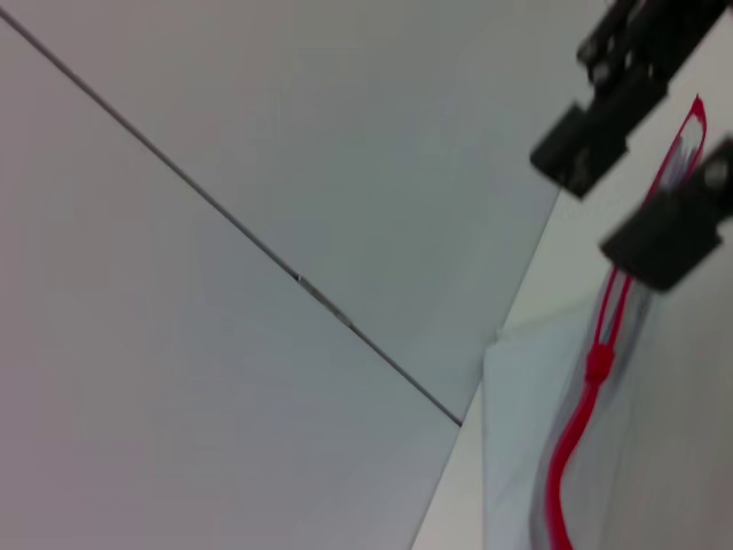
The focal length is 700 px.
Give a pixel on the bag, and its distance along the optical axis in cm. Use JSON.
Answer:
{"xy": [515, 460], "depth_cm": 43.1}

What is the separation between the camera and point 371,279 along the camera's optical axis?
1.429ft

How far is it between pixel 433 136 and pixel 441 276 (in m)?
0.095

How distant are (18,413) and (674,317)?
1.163ft

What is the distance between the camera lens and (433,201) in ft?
1.543

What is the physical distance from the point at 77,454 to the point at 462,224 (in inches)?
11.25

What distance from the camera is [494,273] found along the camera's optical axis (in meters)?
0.506

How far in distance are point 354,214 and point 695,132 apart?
262 mm

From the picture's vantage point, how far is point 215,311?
14.52 inches

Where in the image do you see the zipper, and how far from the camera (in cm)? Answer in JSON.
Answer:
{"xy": [594, 371], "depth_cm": 39.8}

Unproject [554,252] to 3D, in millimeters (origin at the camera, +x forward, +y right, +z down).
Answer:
(524, 147, -19)

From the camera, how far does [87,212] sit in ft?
1.082

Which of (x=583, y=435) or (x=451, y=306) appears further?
(x=451, y=306)

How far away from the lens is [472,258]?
49.3cm

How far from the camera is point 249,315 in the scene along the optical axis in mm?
381

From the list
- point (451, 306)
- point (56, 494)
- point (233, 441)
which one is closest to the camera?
point (56, 494)

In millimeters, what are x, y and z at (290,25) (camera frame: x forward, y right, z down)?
(402, -39, -144)

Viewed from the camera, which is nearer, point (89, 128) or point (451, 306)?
point (89, 128)

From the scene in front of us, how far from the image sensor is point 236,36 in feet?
1.248
